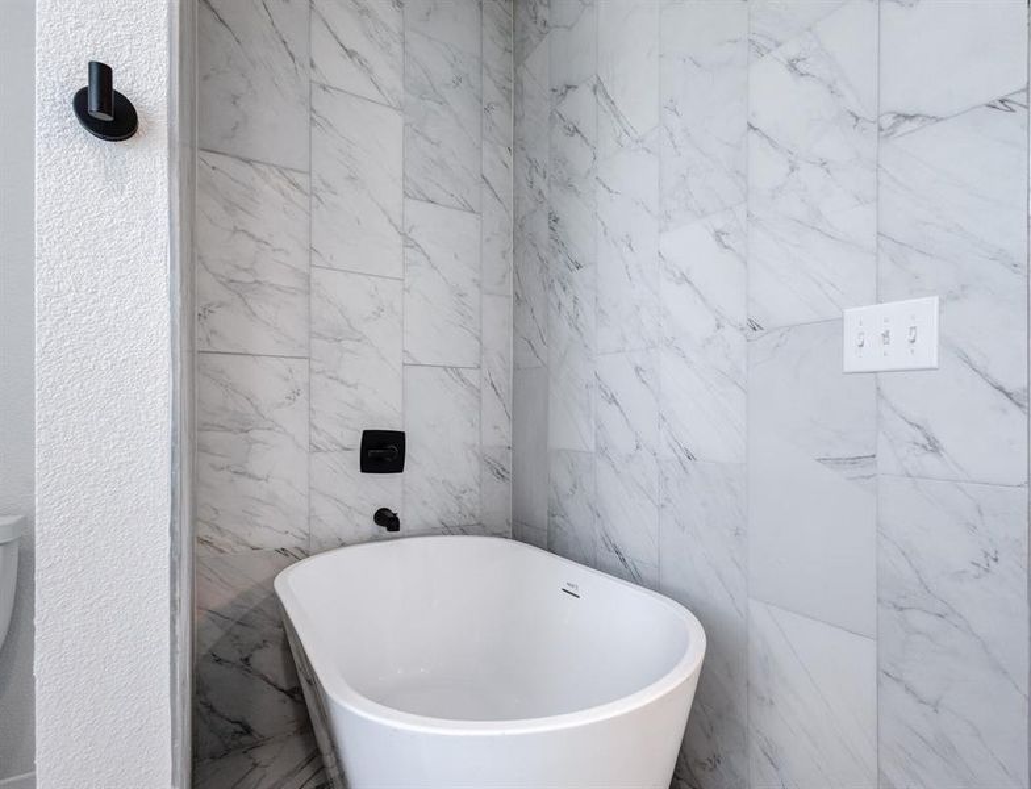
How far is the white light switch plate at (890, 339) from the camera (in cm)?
101.7
